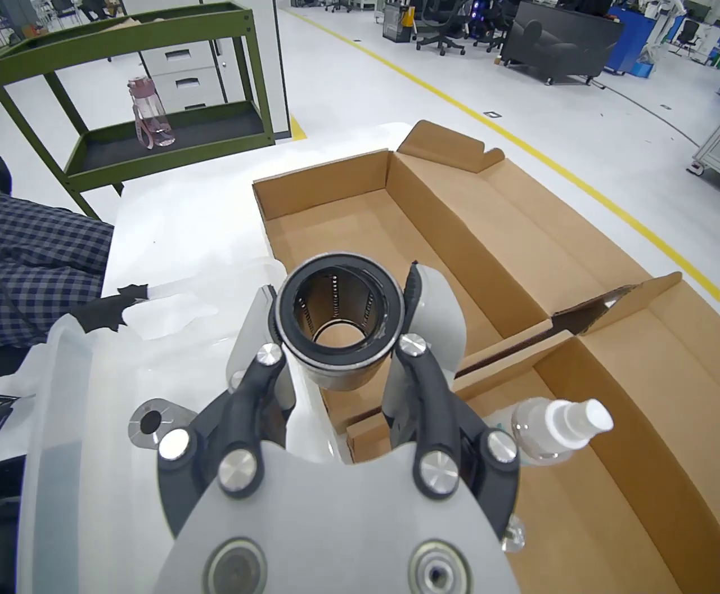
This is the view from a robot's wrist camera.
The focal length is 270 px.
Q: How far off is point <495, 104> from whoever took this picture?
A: About 2.22 metres.
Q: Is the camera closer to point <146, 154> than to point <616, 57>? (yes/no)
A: Yes.
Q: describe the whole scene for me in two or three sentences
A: a two-fingered gripper holds a hollow metal cylinder above a white table, with a clear plastic bin on the left and open cardboard boxes on the right, one with a clear bottle with a white top in it. a green cart with a pinkish water bottle on its lower shelf stands behind the table, and part of someone in checkered clothing shows at the left edge. the background is a big room with a pale floor, a yellow line, office chairs and a dark sofa.
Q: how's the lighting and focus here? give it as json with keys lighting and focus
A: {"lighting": "bright indoor", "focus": "mostly clear, a bit soft"}
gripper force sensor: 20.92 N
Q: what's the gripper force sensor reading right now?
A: the gripper force sensor reads 20.92 N.
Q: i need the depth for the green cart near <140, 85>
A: About 0.81 metres.
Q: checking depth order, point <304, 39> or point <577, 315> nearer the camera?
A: Point <577, 315>.
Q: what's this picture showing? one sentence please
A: a robot gripper is holding a hollow metal cylinder over a white table, next to open cardboard boxes.
